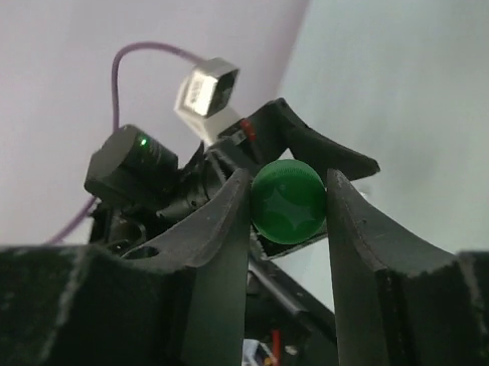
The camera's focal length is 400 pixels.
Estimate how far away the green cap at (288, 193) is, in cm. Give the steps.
Physical size ≈ 3.1 cm
Edge pixels: (288, 160), (288, 243)
Size in the image = 243 − 160 = 83 px
Depth = focal length × physical size ÷ size in the image = 400 × 3.1 ÷ 83 = 14.9 cm
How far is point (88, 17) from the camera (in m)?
0.751
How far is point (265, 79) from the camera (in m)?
0.950
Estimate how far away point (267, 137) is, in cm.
37.8
